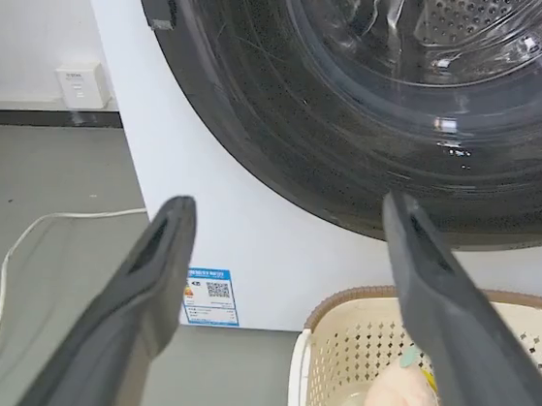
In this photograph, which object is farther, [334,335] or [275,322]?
[275,322]

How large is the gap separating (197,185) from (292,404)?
22.0 cm

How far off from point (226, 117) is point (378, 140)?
13.0 centimetres

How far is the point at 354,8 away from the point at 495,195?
19.7 cm

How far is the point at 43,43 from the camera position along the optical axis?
1.03 meters

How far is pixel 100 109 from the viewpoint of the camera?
3.659ft

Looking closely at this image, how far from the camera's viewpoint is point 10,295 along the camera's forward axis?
760mm

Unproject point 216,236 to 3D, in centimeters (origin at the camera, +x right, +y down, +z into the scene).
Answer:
(-5.9, 3.7, 51.9)

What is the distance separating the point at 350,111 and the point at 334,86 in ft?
0.09

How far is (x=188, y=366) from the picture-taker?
2.047 feet

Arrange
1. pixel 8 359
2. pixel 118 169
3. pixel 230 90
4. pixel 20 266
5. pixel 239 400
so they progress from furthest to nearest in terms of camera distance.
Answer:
pixel 118 169
pixel 20 266
pixel 8 359
pixel 239 400
pixel 230 90

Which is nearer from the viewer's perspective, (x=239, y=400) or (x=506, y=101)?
(x=506, y=101)

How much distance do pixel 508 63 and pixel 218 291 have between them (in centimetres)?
39.9

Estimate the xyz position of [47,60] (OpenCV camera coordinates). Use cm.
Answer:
(-49.6, -31.5, 105.5)

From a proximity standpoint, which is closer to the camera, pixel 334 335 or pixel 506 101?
pixel 506 101

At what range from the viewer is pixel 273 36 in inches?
14.31

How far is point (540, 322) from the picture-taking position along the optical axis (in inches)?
18.88

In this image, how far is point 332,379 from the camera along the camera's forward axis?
50.9 centimetres

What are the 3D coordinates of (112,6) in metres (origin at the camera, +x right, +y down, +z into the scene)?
(-0.124, -0.154, 0.369)

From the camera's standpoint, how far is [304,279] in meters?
0.54

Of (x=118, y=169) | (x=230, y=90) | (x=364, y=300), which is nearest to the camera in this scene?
(x=230, y=90)

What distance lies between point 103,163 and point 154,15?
757 mm

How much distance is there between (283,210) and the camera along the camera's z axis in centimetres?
48.1
